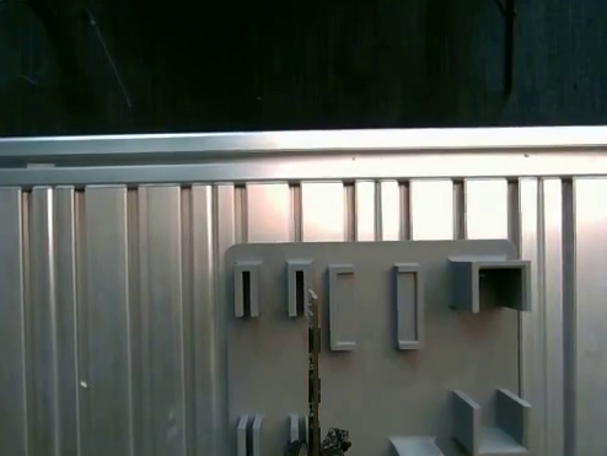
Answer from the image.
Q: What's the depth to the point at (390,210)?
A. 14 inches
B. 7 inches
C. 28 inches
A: A
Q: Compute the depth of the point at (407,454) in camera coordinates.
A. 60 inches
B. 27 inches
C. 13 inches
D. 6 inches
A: C
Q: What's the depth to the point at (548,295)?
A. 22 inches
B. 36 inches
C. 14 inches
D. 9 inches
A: C
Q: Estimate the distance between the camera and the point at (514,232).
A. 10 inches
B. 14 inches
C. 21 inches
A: B
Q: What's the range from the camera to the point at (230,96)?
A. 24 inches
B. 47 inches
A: B
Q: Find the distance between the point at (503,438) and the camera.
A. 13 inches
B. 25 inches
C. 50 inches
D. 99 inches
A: A
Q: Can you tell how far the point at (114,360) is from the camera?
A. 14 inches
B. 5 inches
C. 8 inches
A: A
